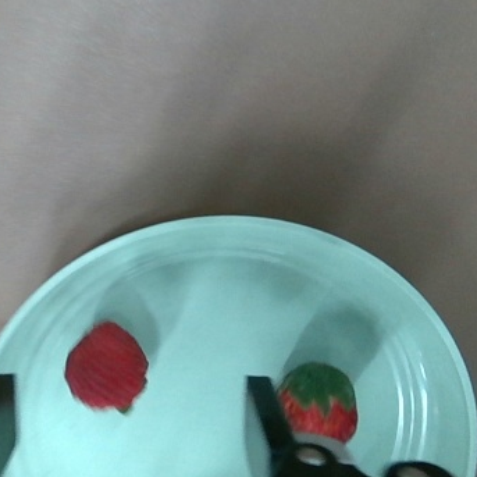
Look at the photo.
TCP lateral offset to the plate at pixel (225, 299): Right 35 mm
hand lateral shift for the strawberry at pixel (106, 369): Left 11 mm
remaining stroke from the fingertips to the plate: 55 mm
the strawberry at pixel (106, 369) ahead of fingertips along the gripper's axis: 34 mm
